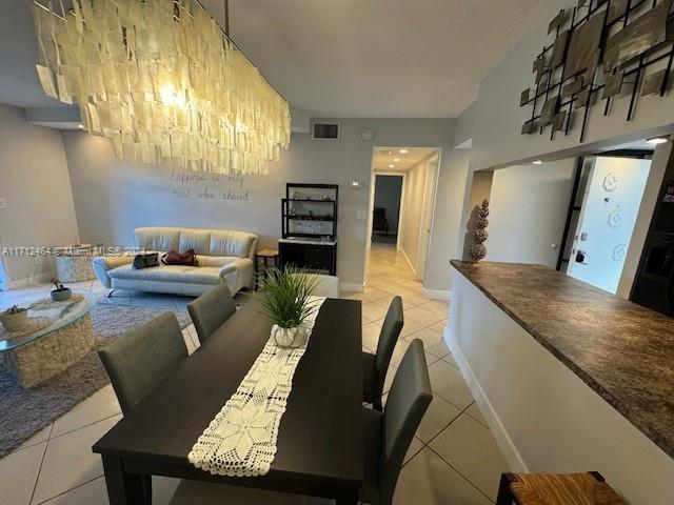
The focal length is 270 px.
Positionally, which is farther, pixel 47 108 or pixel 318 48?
pixel 47 108

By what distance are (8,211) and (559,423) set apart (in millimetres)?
6330

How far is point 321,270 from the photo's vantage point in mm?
4039

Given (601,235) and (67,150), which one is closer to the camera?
(601,235)

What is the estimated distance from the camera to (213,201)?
439 cm

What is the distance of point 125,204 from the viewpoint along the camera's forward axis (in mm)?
4574

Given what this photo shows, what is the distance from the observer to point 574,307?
1604 millimetres

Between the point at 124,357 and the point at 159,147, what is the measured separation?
1178 millimetres

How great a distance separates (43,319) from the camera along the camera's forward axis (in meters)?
2.14

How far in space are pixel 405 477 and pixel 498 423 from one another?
723mm

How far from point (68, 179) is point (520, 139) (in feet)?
21.0

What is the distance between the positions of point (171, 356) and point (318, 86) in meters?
2.84

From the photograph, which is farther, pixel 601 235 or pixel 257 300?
pixel 601 235

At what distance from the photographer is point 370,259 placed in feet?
22.0

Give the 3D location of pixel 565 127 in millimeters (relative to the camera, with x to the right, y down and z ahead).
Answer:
(1224, -670, 1462)

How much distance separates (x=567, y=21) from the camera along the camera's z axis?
58.2 inches

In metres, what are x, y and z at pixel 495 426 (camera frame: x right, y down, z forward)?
(1.03, 1.13, 1.77)

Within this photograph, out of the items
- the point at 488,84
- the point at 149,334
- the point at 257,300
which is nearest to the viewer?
the point at 149,334

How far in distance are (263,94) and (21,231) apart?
4.72 metres

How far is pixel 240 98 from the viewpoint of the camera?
1.56m

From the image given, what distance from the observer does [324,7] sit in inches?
66.4

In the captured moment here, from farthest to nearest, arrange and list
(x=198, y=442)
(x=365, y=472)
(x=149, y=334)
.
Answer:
(x=149, y=334) > (x=365, y=472) > (x=198, y=442)

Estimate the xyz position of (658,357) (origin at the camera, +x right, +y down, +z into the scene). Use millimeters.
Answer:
(1310, 427, 1109)
